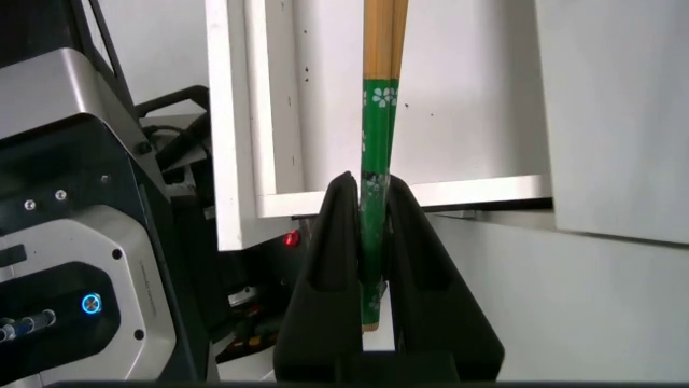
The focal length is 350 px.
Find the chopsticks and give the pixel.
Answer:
(379, 97)

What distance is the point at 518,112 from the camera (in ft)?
1.18

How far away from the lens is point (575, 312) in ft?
0.63

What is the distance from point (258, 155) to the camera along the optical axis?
30.1 centimetres

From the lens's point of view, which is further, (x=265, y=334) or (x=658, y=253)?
(x=265, y=334)

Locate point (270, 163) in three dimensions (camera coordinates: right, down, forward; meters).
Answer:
(-0.061, -0.025, 0.302)

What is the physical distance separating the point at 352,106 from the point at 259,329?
40.5 centimetres

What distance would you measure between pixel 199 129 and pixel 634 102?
1.821 ft

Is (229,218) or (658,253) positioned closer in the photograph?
(658,253)

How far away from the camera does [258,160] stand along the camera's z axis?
0.987ft

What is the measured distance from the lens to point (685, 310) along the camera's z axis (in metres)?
0.12

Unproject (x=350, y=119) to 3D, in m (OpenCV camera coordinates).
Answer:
(0.010, -0.088, 0.420)

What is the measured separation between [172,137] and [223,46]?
1.141ft

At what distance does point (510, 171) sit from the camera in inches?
14.07

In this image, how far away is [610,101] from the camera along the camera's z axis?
154 millimetres

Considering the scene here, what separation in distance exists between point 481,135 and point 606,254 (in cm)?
22.1

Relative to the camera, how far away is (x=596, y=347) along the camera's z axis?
0.18m

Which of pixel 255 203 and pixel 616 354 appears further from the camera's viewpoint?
pixel 255 203

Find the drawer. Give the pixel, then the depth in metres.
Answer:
(229, 108), 0.266 metres
